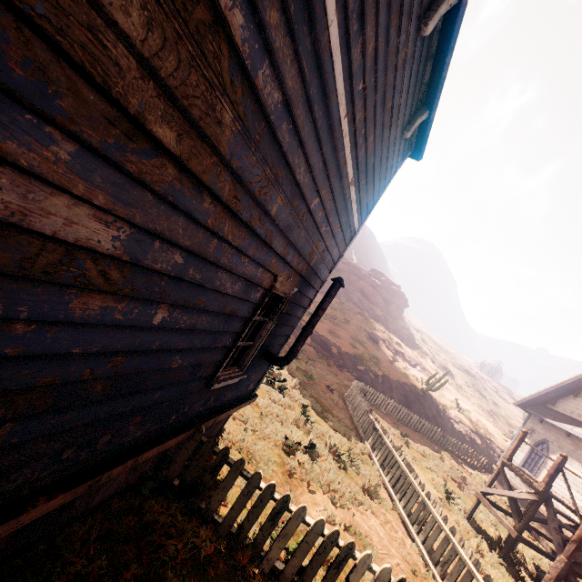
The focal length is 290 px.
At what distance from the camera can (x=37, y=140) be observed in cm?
108

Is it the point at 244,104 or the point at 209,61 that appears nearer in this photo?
the point at 209,61

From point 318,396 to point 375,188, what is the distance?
32.7ft

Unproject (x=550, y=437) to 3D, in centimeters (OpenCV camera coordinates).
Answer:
(1419, 803, 1591)

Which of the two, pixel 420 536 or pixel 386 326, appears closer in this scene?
pixel 420 536

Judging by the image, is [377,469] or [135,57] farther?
[377,469]

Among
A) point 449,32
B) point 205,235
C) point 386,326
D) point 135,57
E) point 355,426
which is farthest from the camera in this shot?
point 386,326

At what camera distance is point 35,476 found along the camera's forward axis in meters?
2.02

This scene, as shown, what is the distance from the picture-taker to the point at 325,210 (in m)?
3.86

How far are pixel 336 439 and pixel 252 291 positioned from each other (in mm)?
7927

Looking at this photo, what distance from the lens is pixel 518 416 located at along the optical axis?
50.2 meters

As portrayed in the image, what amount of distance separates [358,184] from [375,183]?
0.87m

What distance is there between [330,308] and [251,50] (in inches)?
1227

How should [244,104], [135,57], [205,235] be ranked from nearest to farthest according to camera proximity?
[135,57] → [244,104] → [205,235]

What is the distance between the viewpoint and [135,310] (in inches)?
77.6

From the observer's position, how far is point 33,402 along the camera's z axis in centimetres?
168

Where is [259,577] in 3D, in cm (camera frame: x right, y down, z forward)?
(-41, 375, 380)

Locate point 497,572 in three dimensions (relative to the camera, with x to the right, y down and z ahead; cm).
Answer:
(534, 727, 751)

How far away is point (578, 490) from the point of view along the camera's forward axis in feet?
43.4

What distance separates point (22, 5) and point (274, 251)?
8.22 ft

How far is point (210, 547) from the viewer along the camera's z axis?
12.3 feet

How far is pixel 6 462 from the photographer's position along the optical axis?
5.75ft

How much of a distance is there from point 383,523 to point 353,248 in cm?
6644
